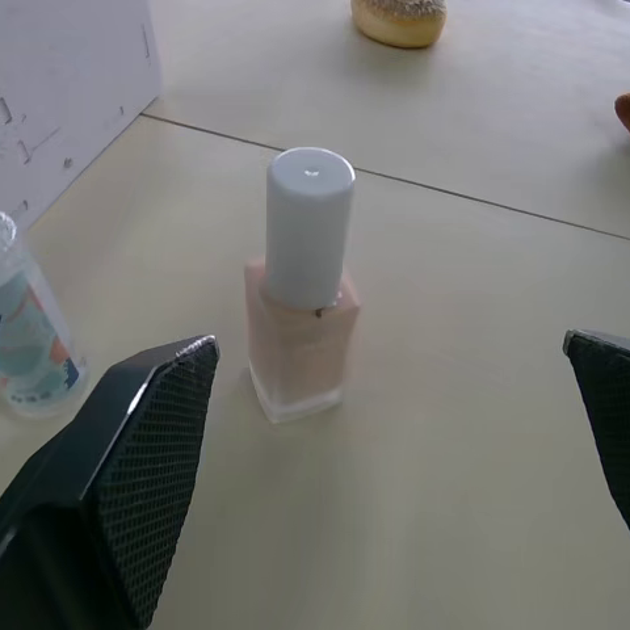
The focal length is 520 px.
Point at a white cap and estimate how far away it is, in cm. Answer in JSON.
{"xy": [309, 180], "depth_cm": 14.1}
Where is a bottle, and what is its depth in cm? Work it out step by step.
Location: (303, 305)
Opposite edges: (246, 286), (351, 283)
Size in pixels = sqrt((351 - 246)**2 + (286 - 283)**2) = 105 px
Real size ~ 3.6 cm
Depth = focal length * real size / size in pixels = 520 * 3.6 / 105 = 17.8 cm
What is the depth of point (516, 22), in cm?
50.9
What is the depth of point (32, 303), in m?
0.17
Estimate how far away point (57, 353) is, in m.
0.18
